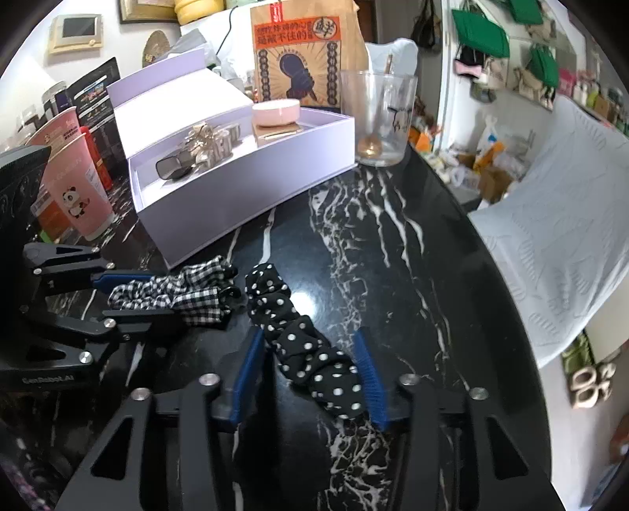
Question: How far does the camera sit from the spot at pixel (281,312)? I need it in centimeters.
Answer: 11.7

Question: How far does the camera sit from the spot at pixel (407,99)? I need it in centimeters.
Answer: 18.3

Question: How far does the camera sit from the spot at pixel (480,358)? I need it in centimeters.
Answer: 10.9

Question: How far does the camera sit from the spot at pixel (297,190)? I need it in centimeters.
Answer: 22.1

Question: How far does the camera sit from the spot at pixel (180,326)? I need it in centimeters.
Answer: 13.6

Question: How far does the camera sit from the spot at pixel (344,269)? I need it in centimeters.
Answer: 16.1

